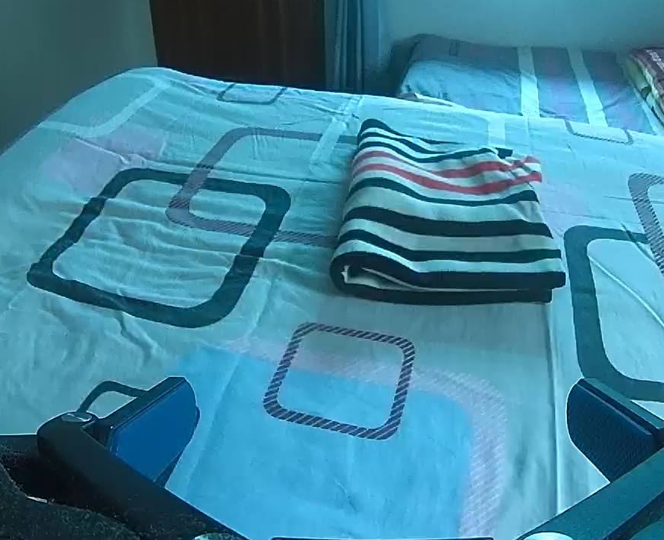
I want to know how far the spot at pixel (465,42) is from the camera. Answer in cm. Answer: About 194.8 centimeters.
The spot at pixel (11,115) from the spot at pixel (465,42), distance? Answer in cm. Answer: Approximately 167.7 centimeters.
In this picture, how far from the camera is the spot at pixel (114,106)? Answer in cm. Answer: Roughly 74.6 centimeters.
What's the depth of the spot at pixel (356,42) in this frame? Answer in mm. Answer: Roughly 1984 millimeters.
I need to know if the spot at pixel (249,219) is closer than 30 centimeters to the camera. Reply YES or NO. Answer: NO
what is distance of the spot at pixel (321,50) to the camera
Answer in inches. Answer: That's 84.0 inches.
